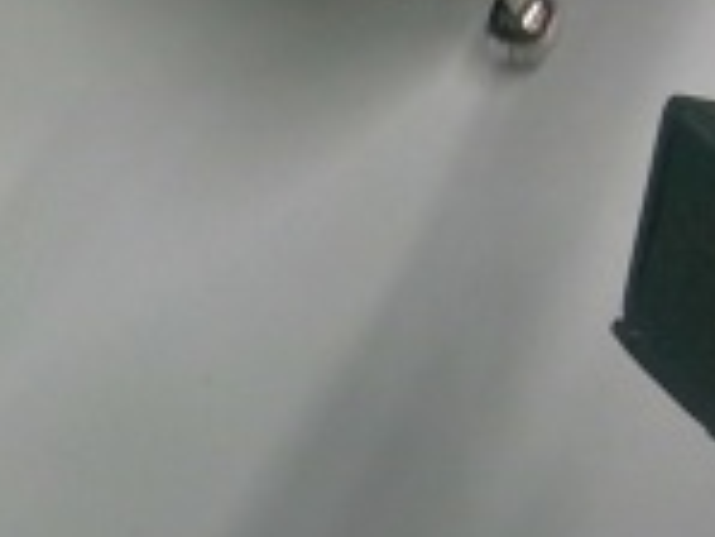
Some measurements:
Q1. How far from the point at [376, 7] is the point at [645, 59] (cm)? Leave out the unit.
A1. 4.4

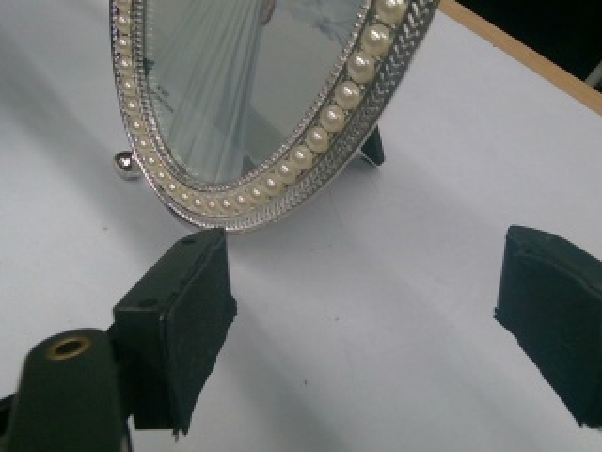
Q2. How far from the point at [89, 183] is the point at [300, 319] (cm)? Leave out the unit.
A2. 10.6

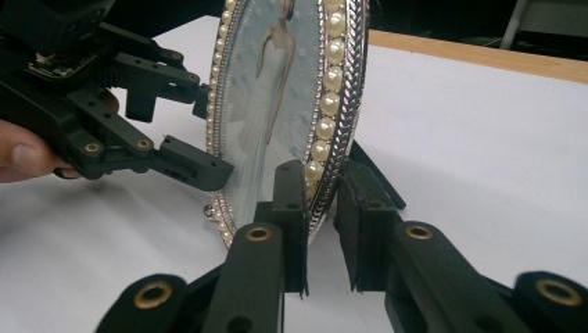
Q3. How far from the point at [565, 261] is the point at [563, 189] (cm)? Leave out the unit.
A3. 6.1

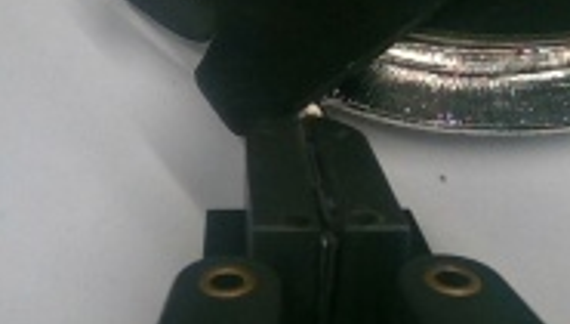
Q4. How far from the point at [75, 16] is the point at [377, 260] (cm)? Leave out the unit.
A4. 8.5

